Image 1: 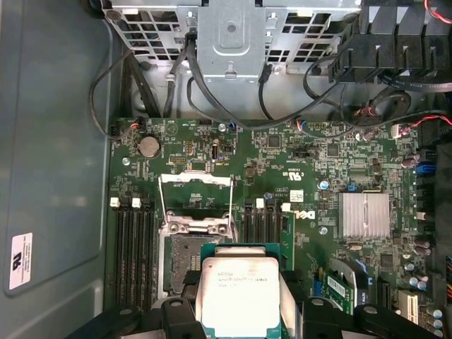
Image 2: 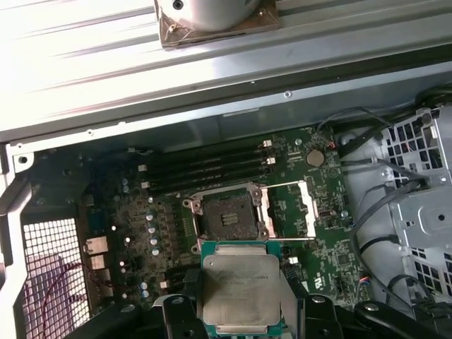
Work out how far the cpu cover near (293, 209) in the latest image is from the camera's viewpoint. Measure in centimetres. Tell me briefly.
Around 33.2 centimetres.

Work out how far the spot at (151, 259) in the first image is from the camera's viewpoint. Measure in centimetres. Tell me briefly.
Depth: 26.7 centimetres.

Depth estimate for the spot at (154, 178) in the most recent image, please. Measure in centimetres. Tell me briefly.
33.5 centimetres, roughly.

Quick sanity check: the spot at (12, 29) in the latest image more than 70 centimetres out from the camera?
no

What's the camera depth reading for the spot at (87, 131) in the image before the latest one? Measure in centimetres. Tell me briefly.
The spot at (87, 131) in the image before the latest one sits about 23.9 centimetres away.

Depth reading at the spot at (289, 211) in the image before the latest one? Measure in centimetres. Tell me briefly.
Somewhere near 25.6 centimetres.

